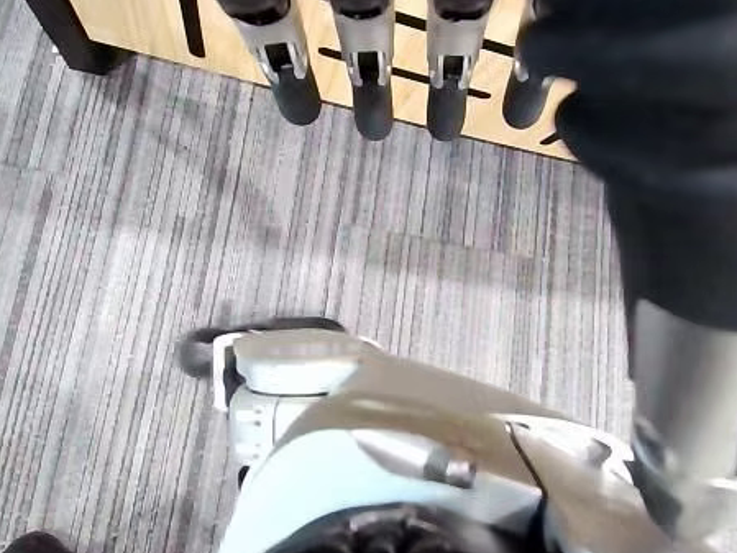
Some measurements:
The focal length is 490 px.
In camera coordinates, point (17, 258) has a depth of 21.0 inches.
As the crow flies, point (17, 258) to point (279, 539) is 21.8 inches.
Seen from the camera, point (258, 324) lies at a depth of 21.8 inches.
From the viewpoint of this photo, point (683, 130) is 1.8 inches away.
From the viewpoint of this photo, point (92, 396) is 20.9 inches away.
